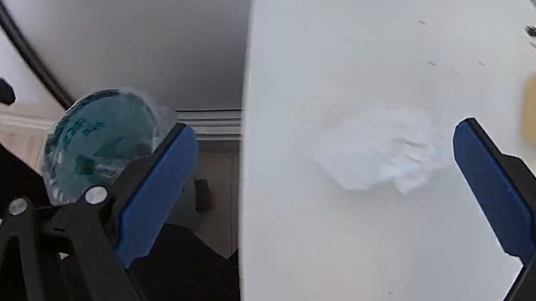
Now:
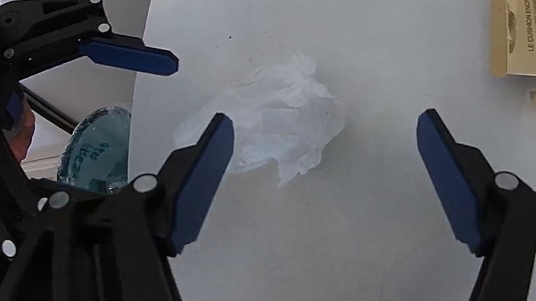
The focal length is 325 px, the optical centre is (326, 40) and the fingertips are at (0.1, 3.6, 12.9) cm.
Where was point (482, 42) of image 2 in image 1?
[515, 120]
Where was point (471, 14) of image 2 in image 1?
[511, 100]
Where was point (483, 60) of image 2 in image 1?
[515, 131]
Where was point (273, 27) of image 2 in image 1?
[379, 78]
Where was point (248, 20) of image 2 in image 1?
[357, 67]
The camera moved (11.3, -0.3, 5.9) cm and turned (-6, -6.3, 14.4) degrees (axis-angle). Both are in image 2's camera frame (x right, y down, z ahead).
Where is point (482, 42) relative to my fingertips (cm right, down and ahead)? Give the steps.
Match in image 1: (515, 120)
Lens distortion: too large to triangulate
Estimated depth ≈ 16.2 cm
Right of the camera ≈ 8.5 cm
Down from the camera ≈ 0.2 cm
Offset = (right, down, depth) - fingertips = (8.5, 0.2, 16.2) - (0.1, 3.6, 12.9) = (8.4, -3.4, 3.3) cm
Between the fingers? no
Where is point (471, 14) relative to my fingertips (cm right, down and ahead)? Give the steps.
Match in image 1: (511, 100)
Lens distortion: too large to triangulate
Estimated depth ≈ 17.5 cm
Right of the camera ≈ 8.5 cm
Down from the camera ≈ -1.5 cm
Offset = (right, down, depth) - fingertips = (8.5, -1.5, 17.5) - (0.1, 3.6, 12.9) = (8.4, -5.1, 4.6) cm
Between the fingers? no
